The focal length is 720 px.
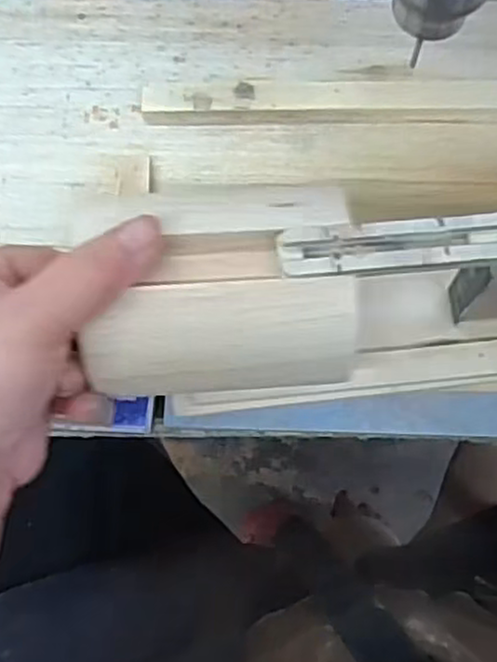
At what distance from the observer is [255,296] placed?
260mm

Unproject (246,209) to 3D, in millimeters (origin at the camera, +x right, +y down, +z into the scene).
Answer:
(-1, -44, 266)

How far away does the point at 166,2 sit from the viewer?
1.299 feet

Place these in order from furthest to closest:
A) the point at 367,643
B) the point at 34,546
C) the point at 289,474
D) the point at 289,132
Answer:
the point at 289,474 → the point at 34,546 → the point at 289,132 → the point at 367,643

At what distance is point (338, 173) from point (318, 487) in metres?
0.716

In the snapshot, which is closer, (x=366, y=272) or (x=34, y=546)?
(x=366, y=272)

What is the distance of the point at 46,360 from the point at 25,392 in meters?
0.012

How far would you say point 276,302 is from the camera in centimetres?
26.1

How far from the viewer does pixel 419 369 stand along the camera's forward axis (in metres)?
0.320

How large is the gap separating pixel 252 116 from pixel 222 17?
0.203ft

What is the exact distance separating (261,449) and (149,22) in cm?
70.9

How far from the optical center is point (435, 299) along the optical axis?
33.5 cm

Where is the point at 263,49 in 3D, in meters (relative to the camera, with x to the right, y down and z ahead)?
(0.008, -0.145, 0.383)

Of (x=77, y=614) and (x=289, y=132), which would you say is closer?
(x=289, y=132)

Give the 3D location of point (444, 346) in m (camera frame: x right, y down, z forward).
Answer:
(0.088, 0.007, 0.321)

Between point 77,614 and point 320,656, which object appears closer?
point 320,656

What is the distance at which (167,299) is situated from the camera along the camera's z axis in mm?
257

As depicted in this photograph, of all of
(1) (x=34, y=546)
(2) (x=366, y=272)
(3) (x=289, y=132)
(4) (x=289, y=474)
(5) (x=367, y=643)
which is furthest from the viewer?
(4) (x=289, y=474)

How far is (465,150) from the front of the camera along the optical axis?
14.23 inches

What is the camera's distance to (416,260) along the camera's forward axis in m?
0.256

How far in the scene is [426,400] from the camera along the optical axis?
353mm

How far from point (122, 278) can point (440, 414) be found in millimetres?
183

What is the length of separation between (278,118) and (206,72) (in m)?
0.046
